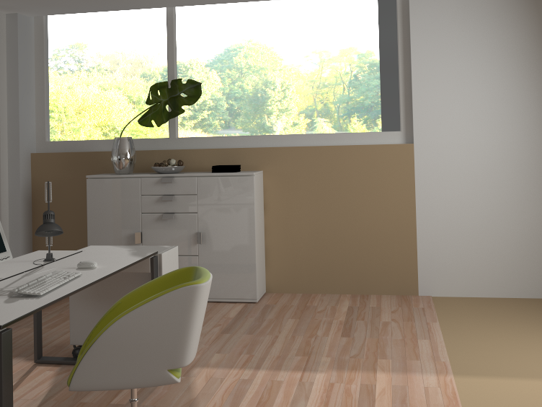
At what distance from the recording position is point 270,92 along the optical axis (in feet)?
18.9

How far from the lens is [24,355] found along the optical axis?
169 inches

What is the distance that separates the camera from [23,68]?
5.94 metres

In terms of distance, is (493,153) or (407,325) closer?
(407,325)

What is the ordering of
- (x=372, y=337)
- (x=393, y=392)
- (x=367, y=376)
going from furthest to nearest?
(x=372, y=337) > (x=367, y=376) > (x=393, y=392)

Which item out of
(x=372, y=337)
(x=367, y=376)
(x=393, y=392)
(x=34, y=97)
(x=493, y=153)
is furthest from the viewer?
(x=34, y=97)

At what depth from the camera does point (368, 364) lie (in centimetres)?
393

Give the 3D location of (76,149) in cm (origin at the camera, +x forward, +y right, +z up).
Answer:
(613, -189, 53)

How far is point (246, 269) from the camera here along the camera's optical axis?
5.45 metres

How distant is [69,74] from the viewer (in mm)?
6092

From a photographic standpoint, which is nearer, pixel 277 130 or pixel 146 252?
pixel 146 252

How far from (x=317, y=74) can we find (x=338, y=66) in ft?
0.66

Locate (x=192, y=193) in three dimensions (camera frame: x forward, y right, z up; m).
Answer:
(5.47, -0.67, 0.09)

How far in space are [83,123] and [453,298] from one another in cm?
375

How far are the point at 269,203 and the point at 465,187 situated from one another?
5.59 ft

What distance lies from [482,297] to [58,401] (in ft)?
11.5

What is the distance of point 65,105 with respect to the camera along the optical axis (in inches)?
241

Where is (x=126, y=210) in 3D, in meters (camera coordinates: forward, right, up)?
(5.59, -1.26, -0.05)

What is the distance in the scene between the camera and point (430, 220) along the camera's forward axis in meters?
5.49

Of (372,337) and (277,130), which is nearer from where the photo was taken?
(372,337)

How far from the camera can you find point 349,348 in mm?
4233

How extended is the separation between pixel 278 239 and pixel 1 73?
2993 millimetres

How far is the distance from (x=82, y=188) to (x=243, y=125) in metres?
1.66
